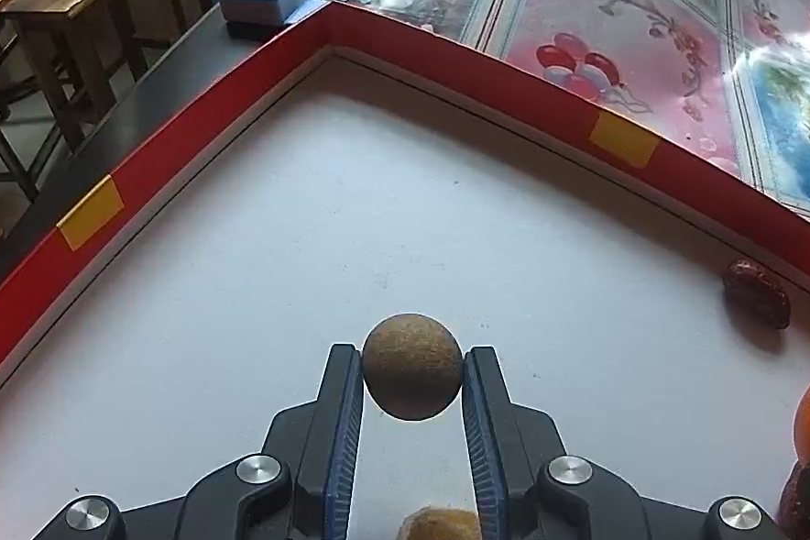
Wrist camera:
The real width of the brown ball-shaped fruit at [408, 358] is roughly 2.0 centimetres.
